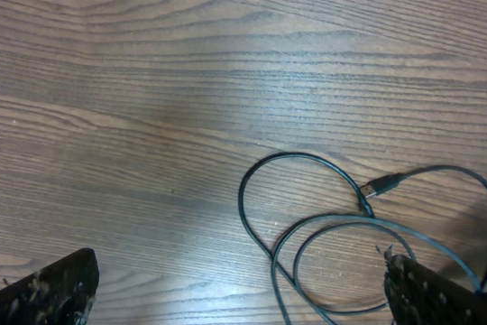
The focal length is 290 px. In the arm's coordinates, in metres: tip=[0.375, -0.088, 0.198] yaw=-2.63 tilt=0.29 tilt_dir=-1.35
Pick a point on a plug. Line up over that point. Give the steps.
Plug: pixel (381, 186)
Going straight down, the gripper lands at: (228, 161)
Gap right in the picture ≈ 0.159 m
Gap up in the picture ≈ -0.026 m
Picture right, in the arm's axes = (cos(yaw), sin(yaw)) = (cos(-2.63), sin(-2.63)) = (-0.872, -0.490)
Picture up, in the arm's axes = (-sin(yaw), cos(yaw)) = (0.490, -0.872)
Move = gap right × picture right + gap up × picture up = 0.159 × (-0.872, -0.490) + (-0.026) × (0.490, -0.872) = (-0.151, -0.055) m
New position = tip + move = (0.375, -0.088) + (-0.151, -0.055) = (0.224, -0.143) m
Length of the move = √((-0.151)² + (-0.055)²) = 0.161 m
Lined up to begin with (within 0.02 m)? 0.161 ≥ 0.02, so no
